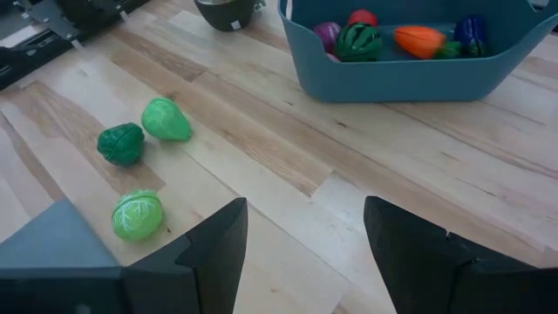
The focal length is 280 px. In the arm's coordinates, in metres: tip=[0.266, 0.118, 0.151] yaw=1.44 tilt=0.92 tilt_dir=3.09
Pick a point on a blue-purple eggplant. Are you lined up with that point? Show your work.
Blue-purple eggplant: at (469, 34)
Going straight down, the gripper lands at: (312, 279)
Gap right in the picture ≈ 0.224 m
Gap up in the picture ≈ 0.293 m
Picture right, in the arm's axes = (cos(yaw), sin(yaw)) = (cos(1.44), sin(1.44)) = (0.130, 0.991)
Picture up, in the arm's axes = (-sin(yaw), cos(yaw)) = (-0.991, 0.130)
Move = gap right × picture right + gap up × picture up = 0.224 × (0.130, 0.991) + 0.293 × (-0.991, 0.130) = (-0.261, 0.260) m
Goal = tip + move = (0.266, 0.118) + (-0.261, 0.260) = (0.005, 0.378) m
Length of the move = √((-0.261)² + 0.260²) = 0.368 m
Lined up (within 0.02 m)? 0.368 ≥ 0.02, so no
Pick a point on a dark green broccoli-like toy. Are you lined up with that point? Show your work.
Dark green broccoli-like toy: at (120, 139)
Going straight down, the gripper lands at: (312, 279)
Gap right in the picture ≈ -0.216 m
Gap up in the picture ≈ 0.152 m
Picture right, in the arm's axes = (cos(yaw), sin(yaw)) = (cos(1.44), sin(1.44)) = (0.130, 0.991)
Picture up, in the arm's axes = (-sin(yaw), cos(yaw)) = (-0.991, 0.130)
Move = gap right × picture right + gap up × picture up = -0.216 × (0.130, 0.991) + 0.152 × (-0.991, 0.130) = (-0.179, -0.194) m
Goal = tip + move = (0.266, 0.118) + (-0.179, -0.194) = (0.087, -0.076) m
Length of the move = √((-0.179)² + (-0.194)²) = 0.264 m
Lined up (within 0.02 m)? 0.264 ≥ 0.02, so no
